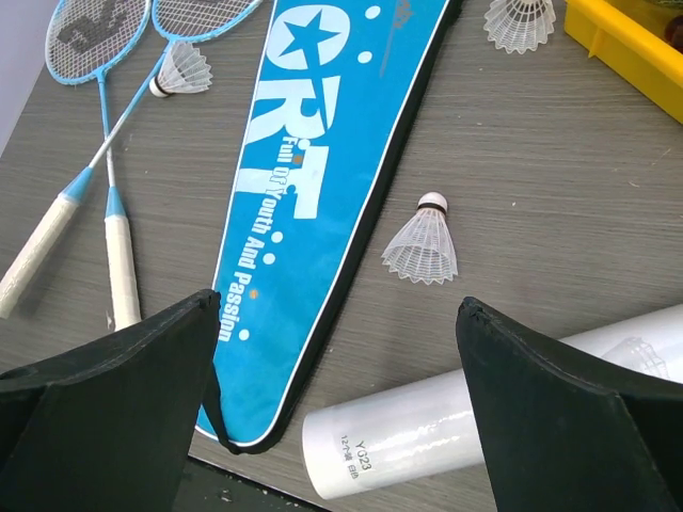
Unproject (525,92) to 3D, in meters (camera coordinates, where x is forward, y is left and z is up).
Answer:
(0.400, -0.176, 0.158)

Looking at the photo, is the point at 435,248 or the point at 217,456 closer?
the point at 435,248

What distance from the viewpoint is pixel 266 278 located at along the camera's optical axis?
402 mm

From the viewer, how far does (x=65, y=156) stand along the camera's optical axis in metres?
0.575

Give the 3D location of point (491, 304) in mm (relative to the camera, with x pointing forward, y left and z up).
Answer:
(355, -126, -42)

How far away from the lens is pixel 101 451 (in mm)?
79

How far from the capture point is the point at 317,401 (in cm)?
37.4

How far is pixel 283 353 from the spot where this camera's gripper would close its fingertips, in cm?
24.3

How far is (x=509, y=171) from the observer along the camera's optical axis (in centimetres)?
38.2

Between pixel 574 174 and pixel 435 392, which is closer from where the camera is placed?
pixel 435 392

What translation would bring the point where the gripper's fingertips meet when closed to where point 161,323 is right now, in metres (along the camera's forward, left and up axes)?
(-0.038, 0.046, 0.000)

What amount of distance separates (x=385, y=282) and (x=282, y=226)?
4.66 inches

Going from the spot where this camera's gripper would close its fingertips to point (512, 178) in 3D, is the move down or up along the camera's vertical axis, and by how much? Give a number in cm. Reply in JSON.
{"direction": "up", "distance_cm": 8.8}

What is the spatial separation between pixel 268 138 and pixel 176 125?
0.149 metres

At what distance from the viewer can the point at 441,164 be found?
0.404m

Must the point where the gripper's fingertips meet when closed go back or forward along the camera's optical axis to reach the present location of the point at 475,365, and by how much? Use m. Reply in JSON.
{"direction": "back", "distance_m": 0.021}

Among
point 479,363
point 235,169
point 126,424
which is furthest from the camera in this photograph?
point 235,169

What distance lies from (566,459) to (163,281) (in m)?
0.456

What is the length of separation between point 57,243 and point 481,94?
21.19 inches

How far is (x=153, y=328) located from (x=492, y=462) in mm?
98

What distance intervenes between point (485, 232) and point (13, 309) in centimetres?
56.9

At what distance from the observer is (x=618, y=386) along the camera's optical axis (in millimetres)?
71

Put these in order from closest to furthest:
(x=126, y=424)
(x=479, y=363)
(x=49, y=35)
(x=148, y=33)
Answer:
(x=126, y=424), (x=479, y=363), (x=148, y=33), (x=49, y=35)

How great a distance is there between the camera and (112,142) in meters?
0.553

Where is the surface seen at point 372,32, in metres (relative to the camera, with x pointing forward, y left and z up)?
(0.459, -0.033, 0.247)

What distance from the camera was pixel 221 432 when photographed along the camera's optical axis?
36.6 centimetres

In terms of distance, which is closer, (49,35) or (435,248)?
(435,248)
